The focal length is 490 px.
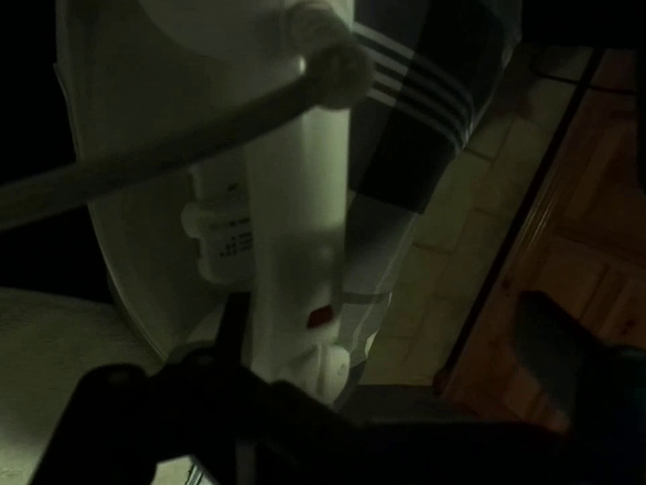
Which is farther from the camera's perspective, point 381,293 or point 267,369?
point 381,293

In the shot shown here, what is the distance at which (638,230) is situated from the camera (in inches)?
51.95

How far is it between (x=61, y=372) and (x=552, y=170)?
1.508 meters

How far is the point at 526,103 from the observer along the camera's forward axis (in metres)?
1.424

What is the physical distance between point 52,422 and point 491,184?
1396mm

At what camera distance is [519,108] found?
1.418m

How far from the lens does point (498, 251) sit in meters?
1.612

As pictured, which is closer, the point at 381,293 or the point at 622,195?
the point at 381,293

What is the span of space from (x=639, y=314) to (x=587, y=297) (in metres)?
0.127

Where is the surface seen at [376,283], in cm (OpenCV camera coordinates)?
(4.2, 3.3, 39.3)

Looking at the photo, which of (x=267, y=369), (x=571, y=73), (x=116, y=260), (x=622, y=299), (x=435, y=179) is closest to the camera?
(x=267, y=369)

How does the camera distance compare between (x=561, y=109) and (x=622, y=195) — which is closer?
(x=622, y=195)

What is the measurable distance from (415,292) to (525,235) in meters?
0.380

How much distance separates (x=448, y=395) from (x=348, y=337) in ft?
4.759

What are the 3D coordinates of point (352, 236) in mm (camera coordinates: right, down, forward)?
(20, -4, 354)

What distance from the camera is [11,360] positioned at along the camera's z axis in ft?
0.799

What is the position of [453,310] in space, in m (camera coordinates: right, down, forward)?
(0.421, 0.219, 1.625)

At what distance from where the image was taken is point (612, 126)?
138.3cm

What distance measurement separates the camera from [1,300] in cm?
23.3

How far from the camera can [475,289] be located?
5.368 ft

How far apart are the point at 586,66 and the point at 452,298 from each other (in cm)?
76.9

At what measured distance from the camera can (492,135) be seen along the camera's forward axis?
140.3 cm

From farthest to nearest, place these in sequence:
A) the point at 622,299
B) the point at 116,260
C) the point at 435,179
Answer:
1. the point at 622,299
2. the point at 435,179
3. the point at 116,260
